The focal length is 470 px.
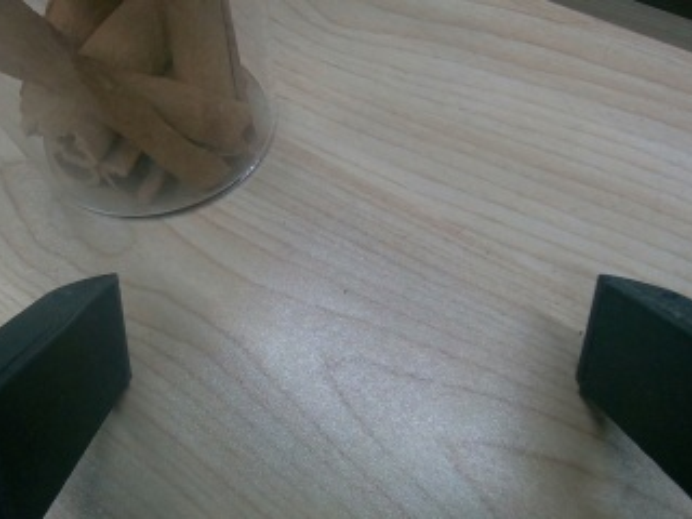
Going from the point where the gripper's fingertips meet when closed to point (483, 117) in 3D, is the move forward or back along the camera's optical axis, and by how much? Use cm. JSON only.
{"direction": "forward", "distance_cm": 3.4}

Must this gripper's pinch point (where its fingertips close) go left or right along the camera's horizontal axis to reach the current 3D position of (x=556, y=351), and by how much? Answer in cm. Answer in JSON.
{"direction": "right", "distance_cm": 4.9}

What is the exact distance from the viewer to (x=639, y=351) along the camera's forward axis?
0.078 meters

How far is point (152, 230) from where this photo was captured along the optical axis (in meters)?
0.129

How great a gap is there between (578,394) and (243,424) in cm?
7.7

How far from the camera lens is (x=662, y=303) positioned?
0.077m

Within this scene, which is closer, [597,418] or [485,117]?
[597,418]

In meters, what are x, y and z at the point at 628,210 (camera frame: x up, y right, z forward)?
(0.013, 0.077, 0.134)

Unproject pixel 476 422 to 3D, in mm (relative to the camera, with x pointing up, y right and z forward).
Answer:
(-36, 29, 106)

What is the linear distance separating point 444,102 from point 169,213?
9.1cm

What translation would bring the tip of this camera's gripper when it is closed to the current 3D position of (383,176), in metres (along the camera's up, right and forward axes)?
(0.030, 0.010, 0.023)

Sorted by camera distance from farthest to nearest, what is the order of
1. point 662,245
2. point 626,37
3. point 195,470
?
1. point 626,37
2. point 662,245
3. point 195,470

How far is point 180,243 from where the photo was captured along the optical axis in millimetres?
126

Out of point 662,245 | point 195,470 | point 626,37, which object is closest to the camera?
point 195,470

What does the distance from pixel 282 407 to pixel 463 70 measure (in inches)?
4.73

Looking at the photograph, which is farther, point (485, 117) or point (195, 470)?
point (485, 117)

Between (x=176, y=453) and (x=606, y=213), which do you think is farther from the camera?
(x=606, y=213)

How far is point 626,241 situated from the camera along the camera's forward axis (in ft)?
0.424

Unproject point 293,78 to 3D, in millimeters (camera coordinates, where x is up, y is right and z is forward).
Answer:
(59, -17, 151)

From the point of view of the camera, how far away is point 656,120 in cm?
15.1

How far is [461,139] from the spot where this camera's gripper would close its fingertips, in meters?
0.062

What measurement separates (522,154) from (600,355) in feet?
0.237

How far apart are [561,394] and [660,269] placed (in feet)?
0.146

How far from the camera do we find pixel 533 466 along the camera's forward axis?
0.340 ft

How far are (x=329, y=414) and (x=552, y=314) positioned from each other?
0.059m

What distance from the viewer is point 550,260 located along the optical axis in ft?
0.411

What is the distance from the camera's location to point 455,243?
0.126 meters
